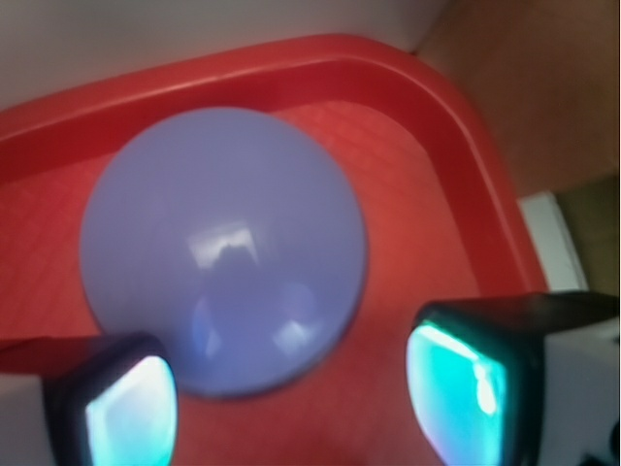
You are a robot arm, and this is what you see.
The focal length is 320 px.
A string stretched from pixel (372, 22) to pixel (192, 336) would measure 11.1 centimetres.
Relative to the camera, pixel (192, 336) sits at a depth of 7.1 centimetres.
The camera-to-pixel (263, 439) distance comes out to 9.9 centimetres.
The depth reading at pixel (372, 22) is 10.4 centimetres.
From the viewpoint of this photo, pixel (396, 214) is 11.4 centimetres away.
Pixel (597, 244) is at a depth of 12.0 centimetres.
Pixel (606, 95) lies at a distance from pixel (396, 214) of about 6.7 centimetres.
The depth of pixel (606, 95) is 6.8 centimetres.
